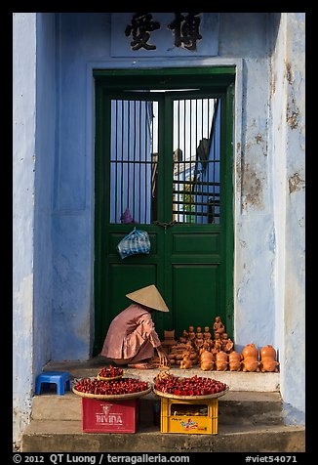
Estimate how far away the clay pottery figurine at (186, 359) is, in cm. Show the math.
Edge pixels: (187, 350), (185, 369)
Real size ~ 19.5 cm
Size in pixels = sqrt((187 - 185)**2 + (369 - 350)**2) = 19 px
Focal length ~ 670 px
Distance from the camera = focal length * real size / size in pixels = 670 * 19.5 / 19 = 687.6 cm
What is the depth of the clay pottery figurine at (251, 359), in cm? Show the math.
Edge pixels: (250, 343), (251, 372)
Real size ~ 29.8 cm
Size in pixels = sqrt((251 - 250)**2 + (372 - 343)**2) = 29 px
Distance from the camera = focal length * real size / size in pixels = 670 * 29.8 / 29 = 688.5 cm
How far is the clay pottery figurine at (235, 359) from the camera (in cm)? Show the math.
Edge pixels: (235, 351), (235, 371)
Real size ~ 21.1 cm
Size in pixels = 371 - 351 = 20 px
Distance from the camera = focal length * real size / size in pixels = 670 * 21.1 / 20 = 706.9 cm
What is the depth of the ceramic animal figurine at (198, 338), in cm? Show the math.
Edge pixels: (199, 326), (199, 352)
Real size ~ 28.4 cm
Size in pixels = 352 - 326 = 26 px
Distance from the camera = focal length * real size / size in pixels = 670 * 28.4 / 26 = 731.8 cm
